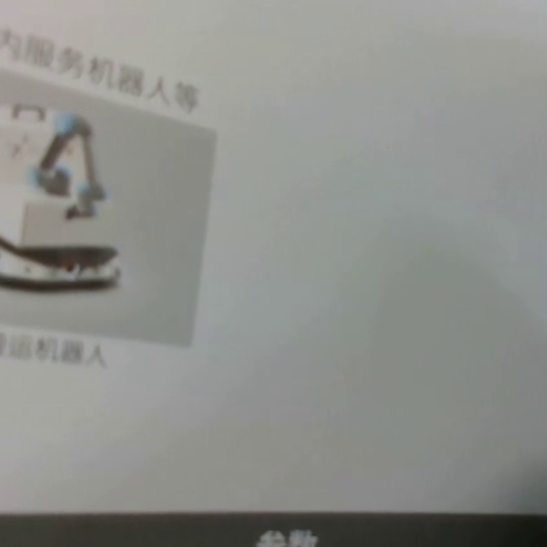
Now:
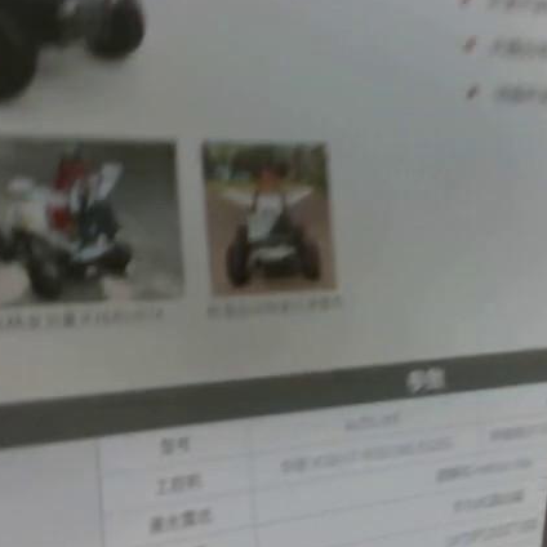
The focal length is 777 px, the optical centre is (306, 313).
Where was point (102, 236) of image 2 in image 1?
moved
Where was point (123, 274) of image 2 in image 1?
moved
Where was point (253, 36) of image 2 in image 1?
out of view
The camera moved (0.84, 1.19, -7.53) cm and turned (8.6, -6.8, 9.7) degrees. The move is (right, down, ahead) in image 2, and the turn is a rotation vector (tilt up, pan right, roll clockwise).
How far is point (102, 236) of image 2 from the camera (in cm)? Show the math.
Same point in image 1: it moved, so can't triangulate
Estimated depth ≈ 17.9 cm
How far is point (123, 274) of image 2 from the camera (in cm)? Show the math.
Same point in image 1: it moved, so can't triangulate
Estimated depth ≈ 17.9 cm
